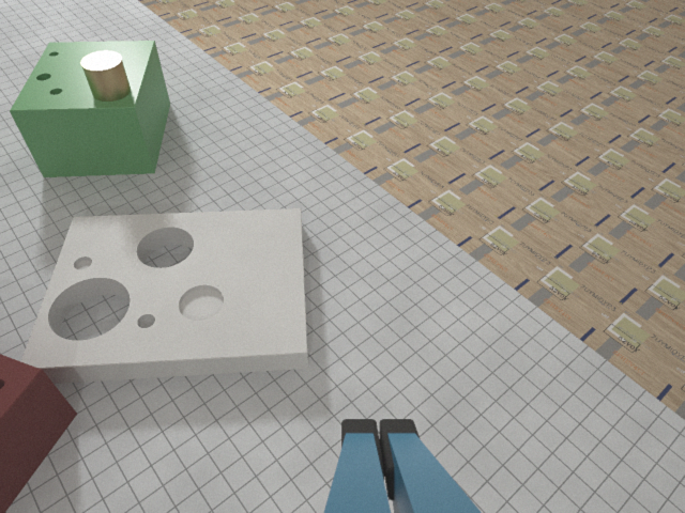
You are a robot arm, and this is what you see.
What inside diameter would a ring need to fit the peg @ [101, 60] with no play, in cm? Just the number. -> 3
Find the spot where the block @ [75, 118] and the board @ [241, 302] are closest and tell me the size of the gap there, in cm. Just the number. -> 7
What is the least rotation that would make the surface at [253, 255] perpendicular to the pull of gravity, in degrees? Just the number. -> 0
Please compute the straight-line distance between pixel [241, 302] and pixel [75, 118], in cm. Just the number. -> 20
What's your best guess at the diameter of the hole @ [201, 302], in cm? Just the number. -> 3
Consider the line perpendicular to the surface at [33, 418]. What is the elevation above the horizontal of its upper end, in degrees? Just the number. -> 0
